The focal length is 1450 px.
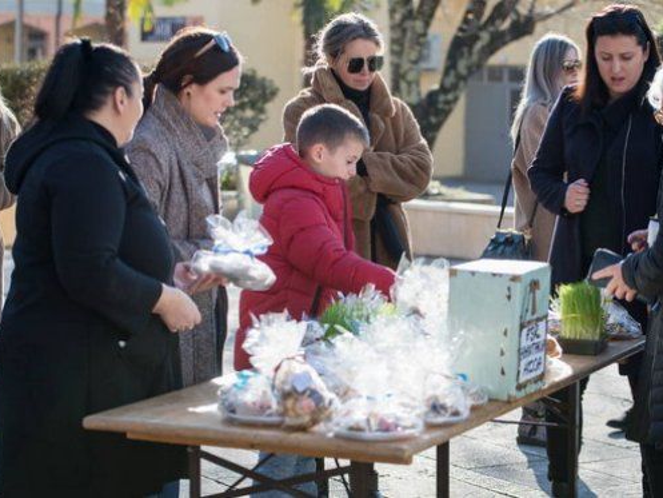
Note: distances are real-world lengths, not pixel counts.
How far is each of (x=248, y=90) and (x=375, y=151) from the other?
1468cm

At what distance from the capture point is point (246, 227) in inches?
154

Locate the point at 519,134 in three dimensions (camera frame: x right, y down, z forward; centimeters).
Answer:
(88, -54, 680)

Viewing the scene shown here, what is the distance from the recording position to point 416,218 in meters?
14.1

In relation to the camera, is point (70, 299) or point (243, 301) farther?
point (243, 301)

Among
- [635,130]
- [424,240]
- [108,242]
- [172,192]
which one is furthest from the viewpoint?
[424,240]

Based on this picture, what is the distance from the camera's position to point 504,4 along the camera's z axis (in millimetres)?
18360

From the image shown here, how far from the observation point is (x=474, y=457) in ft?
21.1

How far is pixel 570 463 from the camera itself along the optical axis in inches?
190

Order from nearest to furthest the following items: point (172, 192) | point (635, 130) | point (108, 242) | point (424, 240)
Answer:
point (108, 242)
point (172, 192)
point (635, 130)
point (424, 240)

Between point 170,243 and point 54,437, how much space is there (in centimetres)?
66

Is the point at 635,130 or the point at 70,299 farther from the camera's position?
the point at 635,130

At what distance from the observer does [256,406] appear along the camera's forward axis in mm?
3492

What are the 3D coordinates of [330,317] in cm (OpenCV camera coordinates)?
(0, 19, 409)

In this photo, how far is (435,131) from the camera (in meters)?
18.3

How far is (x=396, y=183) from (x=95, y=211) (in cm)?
252

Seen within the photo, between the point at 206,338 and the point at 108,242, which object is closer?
the point at 108,242

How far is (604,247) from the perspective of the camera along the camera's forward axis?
5.61 metres

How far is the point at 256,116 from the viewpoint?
827 inches

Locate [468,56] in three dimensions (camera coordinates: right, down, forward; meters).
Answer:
(1.75, -2.44, 18.42)

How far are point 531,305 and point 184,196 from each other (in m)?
1.29

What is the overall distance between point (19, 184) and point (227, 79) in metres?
0.90

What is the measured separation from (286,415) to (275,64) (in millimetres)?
25155
